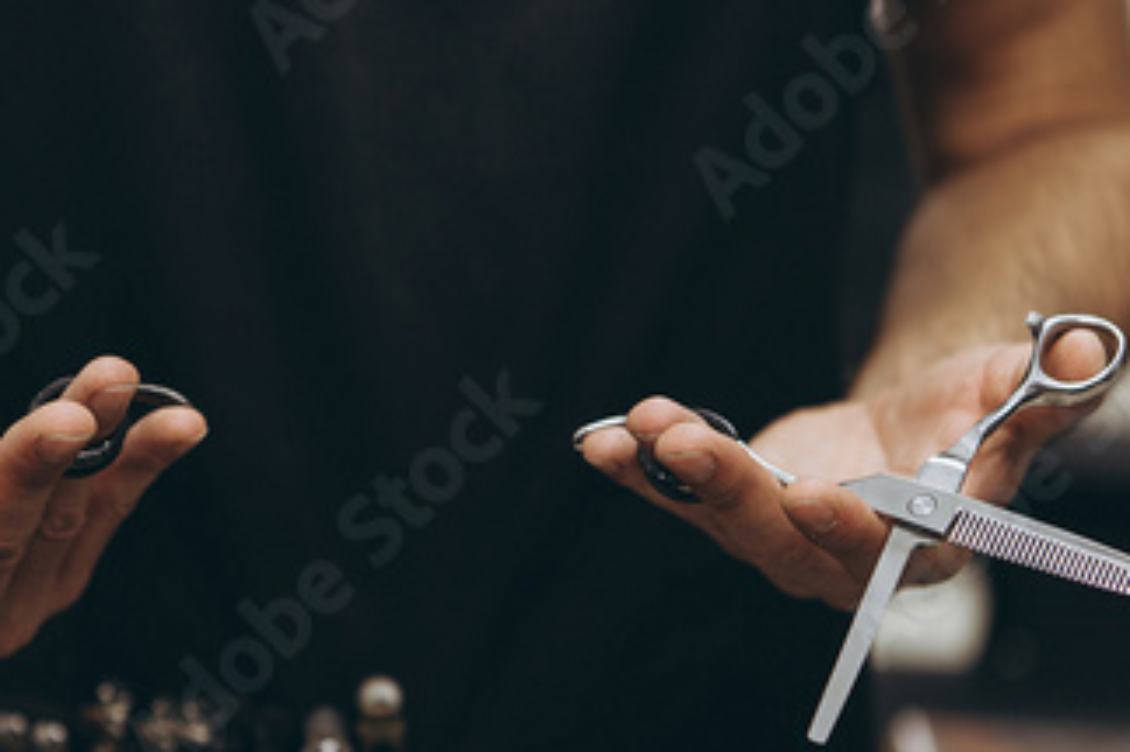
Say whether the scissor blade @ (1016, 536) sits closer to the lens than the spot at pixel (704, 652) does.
Yep.
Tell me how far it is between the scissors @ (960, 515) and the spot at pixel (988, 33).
215 mm.
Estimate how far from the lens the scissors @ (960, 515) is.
538 mm.
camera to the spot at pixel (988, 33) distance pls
684 mm.
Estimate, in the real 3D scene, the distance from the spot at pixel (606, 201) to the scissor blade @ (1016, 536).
177 mm.
